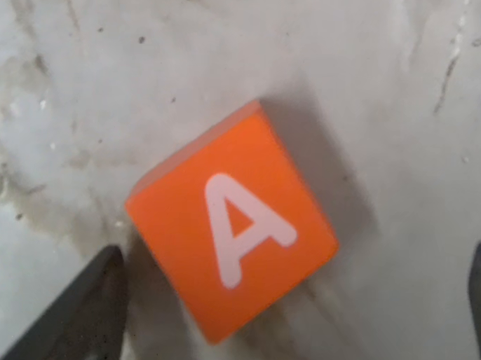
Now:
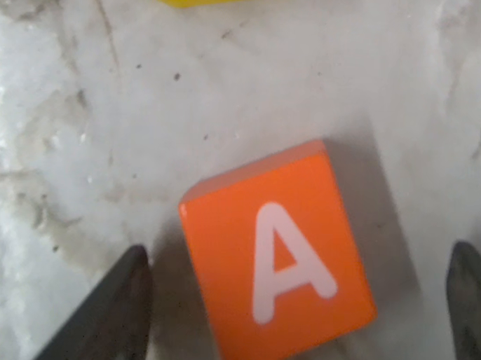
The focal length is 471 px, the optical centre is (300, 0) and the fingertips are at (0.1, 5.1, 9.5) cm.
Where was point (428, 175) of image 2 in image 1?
[391, 128]
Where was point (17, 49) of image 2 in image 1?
out of view
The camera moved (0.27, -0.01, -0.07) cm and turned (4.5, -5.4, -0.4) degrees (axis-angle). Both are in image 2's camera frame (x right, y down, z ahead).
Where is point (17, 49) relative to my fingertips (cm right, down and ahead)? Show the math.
In image 1: out of view, so can't triangulate
Estimated depth ≈ 10.2 cm
Right of the camera = (x - centre x) × depth / focal length = (17 - 300) × 10.2 / 471 = -6.1 cm
Down from the camera = (y - centre y) × depth / focal length = (49 - 0) × 10.2 / 471 = 1.1 cm
From the fingertips = (right, down, depth) - fingertips = (-6.1, 1.1, 10.2) - (0.1, 5.1, 9.5) = (-6.2, -4.0, 0.7) cm
Between the fingers? no
